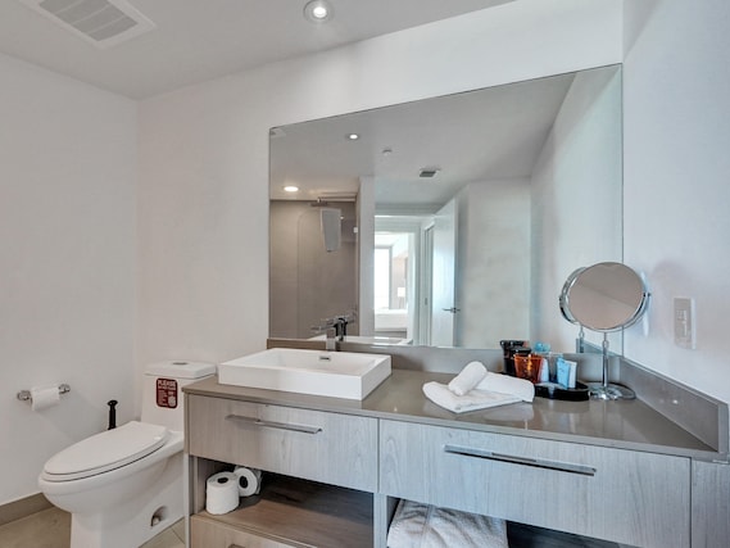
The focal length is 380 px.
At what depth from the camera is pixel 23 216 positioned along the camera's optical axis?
1.92 meters

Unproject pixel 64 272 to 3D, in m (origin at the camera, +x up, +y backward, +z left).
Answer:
(0.01, -2.08, 1.71)

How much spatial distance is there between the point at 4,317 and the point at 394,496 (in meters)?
2.09

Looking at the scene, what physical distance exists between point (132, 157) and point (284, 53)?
123 centimetres

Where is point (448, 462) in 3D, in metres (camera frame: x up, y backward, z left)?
(-0.54, -1.09, -0.23)

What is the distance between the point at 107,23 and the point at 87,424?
213 cm

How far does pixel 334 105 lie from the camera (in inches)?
73.5

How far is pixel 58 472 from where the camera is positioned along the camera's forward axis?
4.68 ft

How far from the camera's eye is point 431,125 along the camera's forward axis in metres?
1.72

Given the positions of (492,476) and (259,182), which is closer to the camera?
(492,476)

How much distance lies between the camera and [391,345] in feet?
5.83

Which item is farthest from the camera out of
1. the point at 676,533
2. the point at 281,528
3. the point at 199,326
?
the point at 199,326

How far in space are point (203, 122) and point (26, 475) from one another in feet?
6.96

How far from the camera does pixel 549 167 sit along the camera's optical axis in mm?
1586

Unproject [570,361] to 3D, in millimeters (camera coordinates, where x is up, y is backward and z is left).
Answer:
(-333, -1494, -782)

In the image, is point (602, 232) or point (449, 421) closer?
point (449, 421)

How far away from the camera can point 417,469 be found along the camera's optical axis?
44.2 inches

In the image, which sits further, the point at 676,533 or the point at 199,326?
the point at 199,326

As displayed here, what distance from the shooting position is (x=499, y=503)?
3.43 feet

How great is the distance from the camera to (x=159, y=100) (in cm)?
230

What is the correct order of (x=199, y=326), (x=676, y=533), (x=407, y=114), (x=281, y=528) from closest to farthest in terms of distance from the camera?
1. (x=676, y=533)
2. (x=281, y=528)
3. (x=407, y=114)
4. (x=199, y=326)

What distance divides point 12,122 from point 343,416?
7.35 ft

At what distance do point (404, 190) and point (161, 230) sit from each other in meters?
1.53
